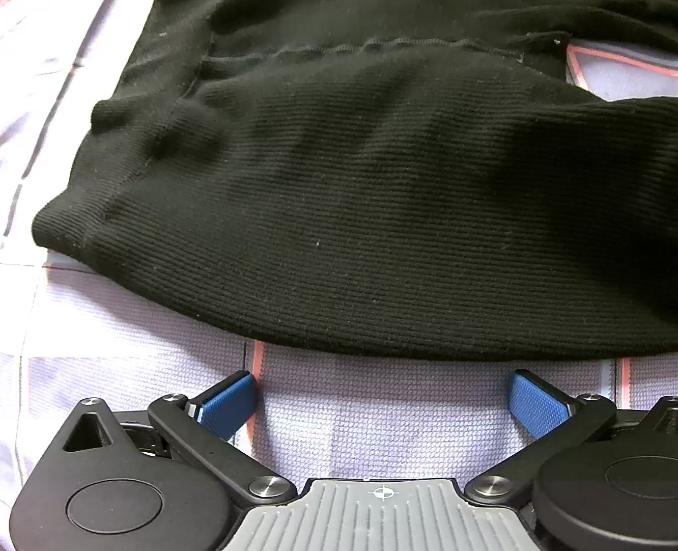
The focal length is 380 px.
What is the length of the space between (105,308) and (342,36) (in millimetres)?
204

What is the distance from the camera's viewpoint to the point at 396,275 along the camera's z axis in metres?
0.15

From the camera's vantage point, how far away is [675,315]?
0.12 meters

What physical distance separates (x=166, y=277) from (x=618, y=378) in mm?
217

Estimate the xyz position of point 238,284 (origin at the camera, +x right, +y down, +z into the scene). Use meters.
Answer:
(-0.044, 0.004, 0.161)

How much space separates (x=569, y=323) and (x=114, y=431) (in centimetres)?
16.1

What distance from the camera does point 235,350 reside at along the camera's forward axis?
16.3 centimetres

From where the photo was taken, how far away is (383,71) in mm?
176

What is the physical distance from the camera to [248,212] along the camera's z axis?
0.570 ft

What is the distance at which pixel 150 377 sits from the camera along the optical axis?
16.2 centimetres

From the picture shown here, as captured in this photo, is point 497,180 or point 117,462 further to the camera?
point 497,180

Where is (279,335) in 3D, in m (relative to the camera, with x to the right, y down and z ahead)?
(-0.024, 0.024, 0.151)

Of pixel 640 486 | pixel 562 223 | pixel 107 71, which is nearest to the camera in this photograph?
pixel 640 486

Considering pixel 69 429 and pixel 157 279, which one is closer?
pixel 69 429

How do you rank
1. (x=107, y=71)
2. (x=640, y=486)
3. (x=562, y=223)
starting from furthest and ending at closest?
(x=107, y=71) > (x=562, y=223) > (x=640, y=486)

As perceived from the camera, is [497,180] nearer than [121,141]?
Yes

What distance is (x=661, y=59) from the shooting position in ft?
0.57

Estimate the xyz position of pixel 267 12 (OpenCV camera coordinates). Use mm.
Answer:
(-53, -177, 209)

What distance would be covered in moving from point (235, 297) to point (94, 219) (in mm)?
103

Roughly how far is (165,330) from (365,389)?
0.326ft

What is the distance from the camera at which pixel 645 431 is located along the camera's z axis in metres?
0.06

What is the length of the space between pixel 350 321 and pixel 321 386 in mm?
31

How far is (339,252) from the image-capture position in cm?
16.1
